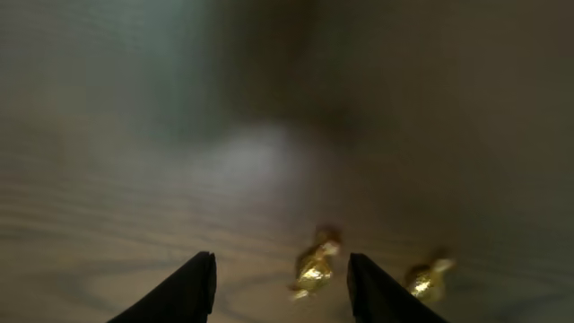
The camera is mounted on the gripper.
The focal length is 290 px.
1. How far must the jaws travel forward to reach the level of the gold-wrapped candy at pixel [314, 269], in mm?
Looks like 60 millimeters.
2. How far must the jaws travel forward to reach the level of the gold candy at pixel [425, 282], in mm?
Looks like 67 millimeters.
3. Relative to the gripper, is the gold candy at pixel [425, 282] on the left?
no
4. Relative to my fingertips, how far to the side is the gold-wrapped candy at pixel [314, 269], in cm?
Roughly 1.7 centimeters to the right for the gold-wrapped candy at pixel [314, 269].
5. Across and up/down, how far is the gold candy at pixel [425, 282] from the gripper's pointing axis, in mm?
The in-plane displacement from the gripper axis to the gold candy at pixel [425, 282] amounts to 95 millimeters to the right and 92 millimeters down.
